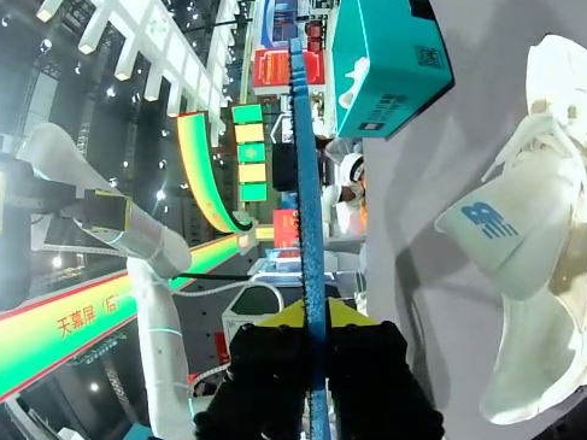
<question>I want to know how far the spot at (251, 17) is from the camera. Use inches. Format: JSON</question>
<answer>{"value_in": 265.2}</answer>
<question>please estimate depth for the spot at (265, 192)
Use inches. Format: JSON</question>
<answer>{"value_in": 290.6}</answer>
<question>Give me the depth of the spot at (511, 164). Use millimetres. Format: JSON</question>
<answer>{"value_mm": 104}</answer>
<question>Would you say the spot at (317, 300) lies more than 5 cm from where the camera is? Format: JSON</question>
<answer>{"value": true}</answer>
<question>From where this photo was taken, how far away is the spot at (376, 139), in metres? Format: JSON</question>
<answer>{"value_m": 0.739}</answer>
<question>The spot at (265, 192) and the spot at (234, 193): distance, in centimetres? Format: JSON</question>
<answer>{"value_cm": 110.0}</answer>
